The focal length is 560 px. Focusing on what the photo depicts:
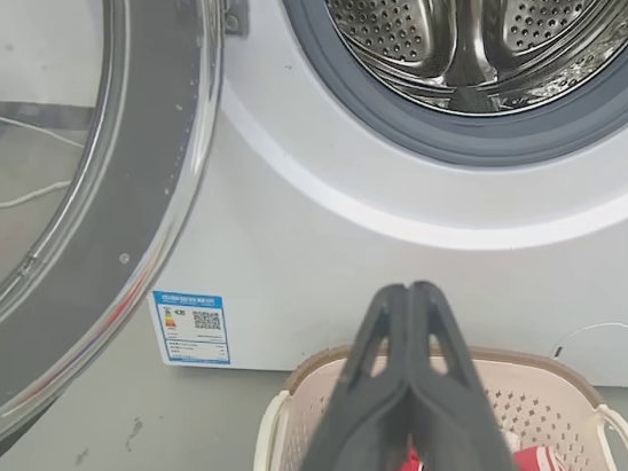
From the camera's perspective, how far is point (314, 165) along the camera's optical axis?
513mm

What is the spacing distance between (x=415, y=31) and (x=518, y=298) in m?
0.433

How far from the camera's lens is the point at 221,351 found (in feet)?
2.146

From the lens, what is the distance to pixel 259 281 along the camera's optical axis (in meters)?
0.582

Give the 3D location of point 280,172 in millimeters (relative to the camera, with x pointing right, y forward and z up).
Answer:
(-27, 502, 53)

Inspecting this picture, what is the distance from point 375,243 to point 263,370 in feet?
0.856

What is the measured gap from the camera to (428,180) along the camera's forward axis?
1.654 feet

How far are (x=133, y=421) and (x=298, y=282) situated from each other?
25.3 centimetres

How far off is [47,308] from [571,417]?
0.441 metres

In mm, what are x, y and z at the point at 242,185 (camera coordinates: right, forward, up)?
(-60, 513, 43)

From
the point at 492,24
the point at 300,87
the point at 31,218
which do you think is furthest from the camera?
the point at 492,24

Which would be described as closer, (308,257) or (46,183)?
(46,183)

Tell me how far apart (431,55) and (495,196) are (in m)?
0.383

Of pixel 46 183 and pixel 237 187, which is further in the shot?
pixel 237 187

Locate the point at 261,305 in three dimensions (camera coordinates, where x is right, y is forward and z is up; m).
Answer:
(-0.052, 0.602, -0.073)

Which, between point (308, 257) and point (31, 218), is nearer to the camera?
point (31, 218)

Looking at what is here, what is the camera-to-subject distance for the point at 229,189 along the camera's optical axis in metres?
0.518

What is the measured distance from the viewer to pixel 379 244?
532mm

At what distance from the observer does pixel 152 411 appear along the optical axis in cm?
66.7

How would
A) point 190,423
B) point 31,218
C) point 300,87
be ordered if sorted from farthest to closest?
point 190,423 → point 300,87 → point 31,218

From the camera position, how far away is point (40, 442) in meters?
0.641

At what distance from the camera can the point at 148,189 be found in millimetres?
355

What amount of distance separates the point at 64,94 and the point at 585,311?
1.628ft
